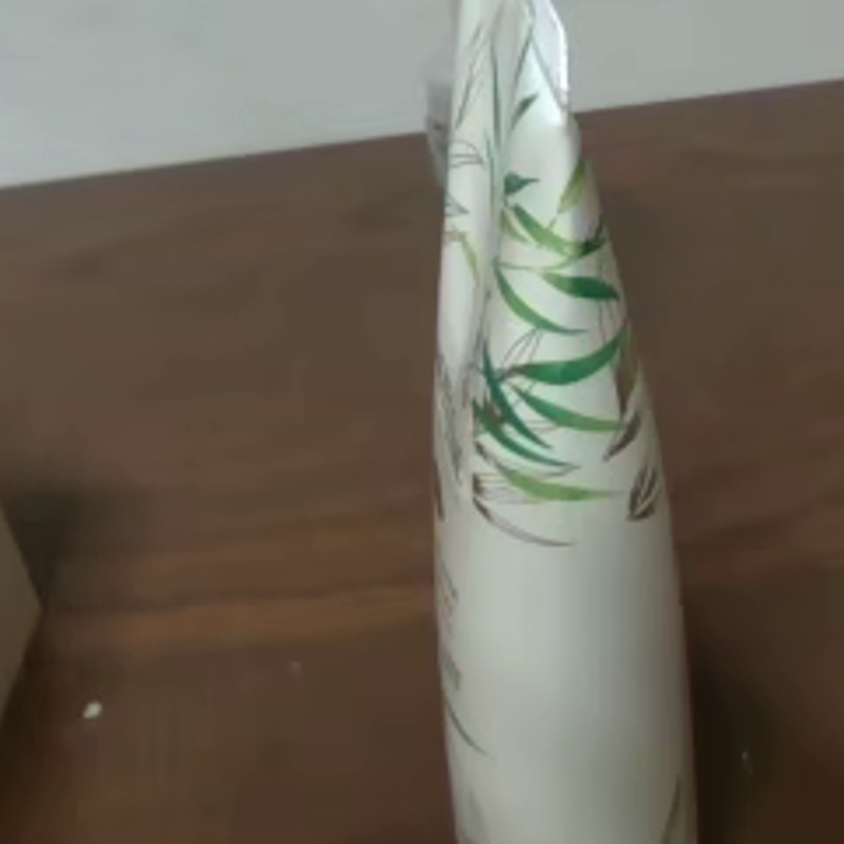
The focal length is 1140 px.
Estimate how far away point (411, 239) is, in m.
0.511
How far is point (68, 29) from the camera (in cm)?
55.9
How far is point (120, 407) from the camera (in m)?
0.424
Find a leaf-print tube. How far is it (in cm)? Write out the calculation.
Location: (558, 614)
Edge pixels: (440, 413), (646, 399)
Apparent size = sqrt((646 - 440)^2 + (413 - 399)^2) = 206 px
Actual size ≈ 3.2 cm
Depth = focal length * actual size / apparent size = 1140 * 3.2 / 206 = 17.7 cm
